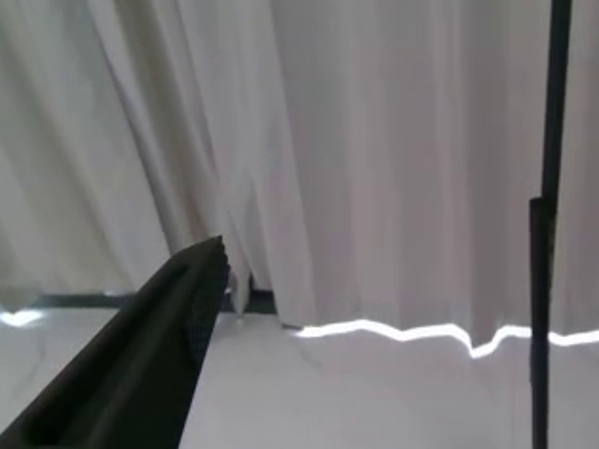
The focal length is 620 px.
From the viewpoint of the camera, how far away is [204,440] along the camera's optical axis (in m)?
1.499

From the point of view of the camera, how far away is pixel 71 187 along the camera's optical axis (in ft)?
6.014

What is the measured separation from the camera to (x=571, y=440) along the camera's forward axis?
1279 mm

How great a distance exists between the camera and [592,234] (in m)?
1.458

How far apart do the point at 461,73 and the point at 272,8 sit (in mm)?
432

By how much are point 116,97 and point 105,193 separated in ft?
0.844

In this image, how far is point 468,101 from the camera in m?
1.395

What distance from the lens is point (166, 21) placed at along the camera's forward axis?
1.514 metres

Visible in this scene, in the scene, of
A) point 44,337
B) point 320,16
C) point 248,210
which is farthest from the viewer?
point 44,337

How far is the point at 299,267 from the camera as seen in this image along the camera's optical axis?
5.667ft

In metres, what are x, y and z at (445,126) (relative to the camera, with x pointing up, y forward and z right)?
(0.229, 1.433, 0.346)

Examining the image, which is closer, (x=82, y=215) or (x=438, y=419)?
(x=438, y=419)

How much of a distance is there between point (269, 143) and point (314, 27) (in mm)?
300

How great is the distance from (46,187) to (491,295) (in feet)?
4.125

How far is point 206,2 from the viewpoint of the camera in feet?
4.757

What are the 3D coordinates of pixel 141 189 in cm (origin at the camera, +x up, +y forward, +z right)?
(8.4, 167.5, -38.6)

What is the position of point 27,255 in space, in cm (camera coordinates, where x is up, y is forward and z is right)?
(-10.0, 200.5, -79.1)

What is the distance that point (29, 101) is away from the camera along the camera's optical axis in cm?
173.5

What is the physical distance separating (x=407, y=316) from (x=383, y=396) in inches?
11.05

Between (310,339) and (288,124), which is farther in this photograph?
(310,339)

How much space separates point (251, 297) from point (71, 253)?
54.0 cm

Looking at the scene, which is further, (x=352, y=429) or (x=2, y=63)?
(x=2, y=63)

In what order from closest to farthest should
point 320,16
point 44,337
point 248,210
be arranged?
point 320,16 < point 248,210 < point 44,337
